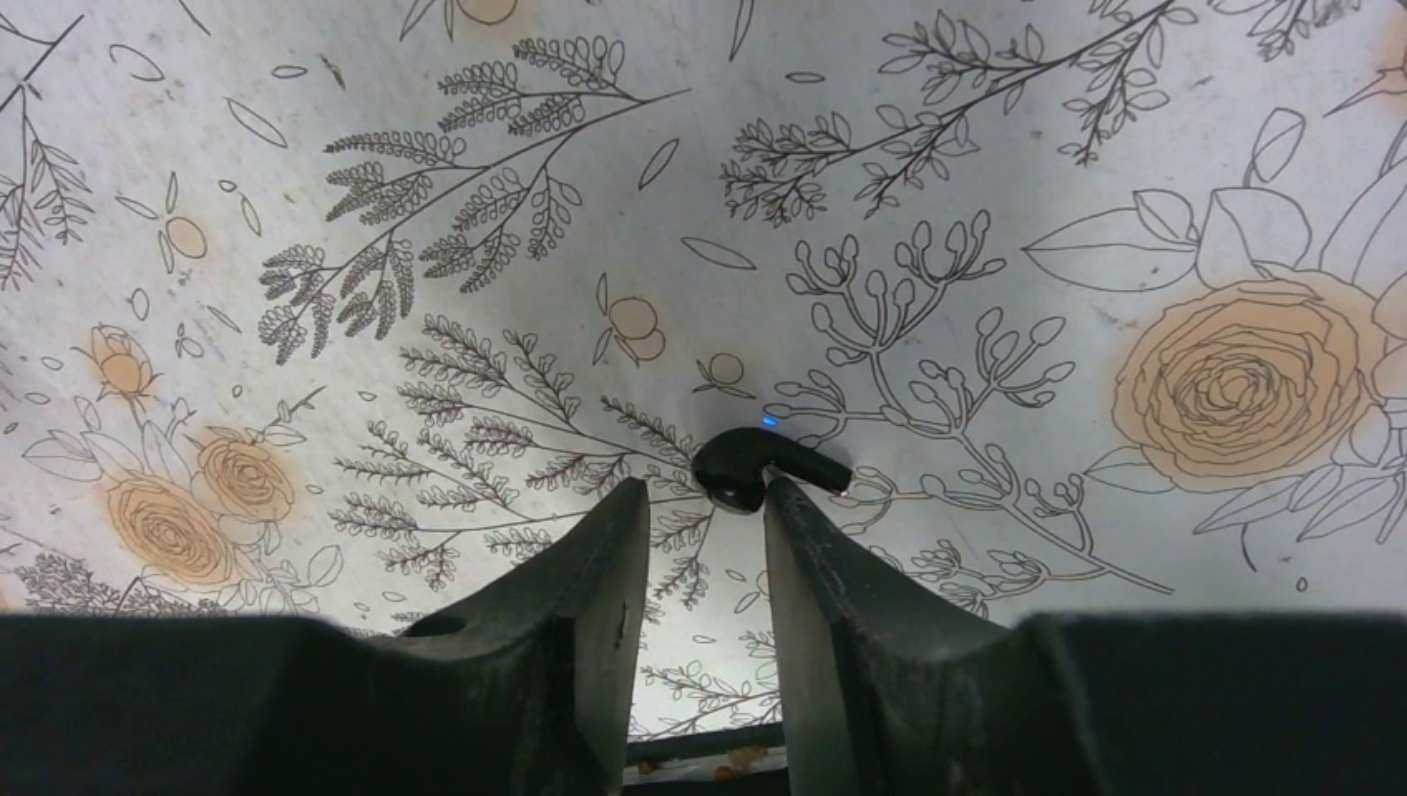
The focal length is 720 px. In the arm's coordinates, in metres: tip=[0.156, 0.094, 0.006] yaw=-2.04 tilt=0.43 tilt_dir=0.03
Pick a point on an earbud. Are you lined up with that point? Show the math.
Earbud: at (745, 448)
Going straight down, the gripper lands at: (709, 487)
Error right in the image ≈ 0.007 m
Error up in the image ≈ 0.010 m
Image right, in the arm's axes = (cos(yaw), sin(yaw)) = (cos(-2.04), sin(-2.04)) = (-0.452, -0.892)
Image up, in the arm's axes = (-sin(yaw), cos(yaw)) = (0.892, -0.452)
Move = error right × image right + error up × image up = 0.007 × (-0.452, -0.892) + 0.010 × (0.892, -0.452) = (0.006, -0.011) m
Goal = tip + move = (0.156, 0.094) + (0.006, -0.011) = (0.162, 0.083) m
Distance to move = √(0.006² + (-0.011)²) = 0.013 m
Lined up (within 0.02 m)? 0.013 < 0.02, so yes
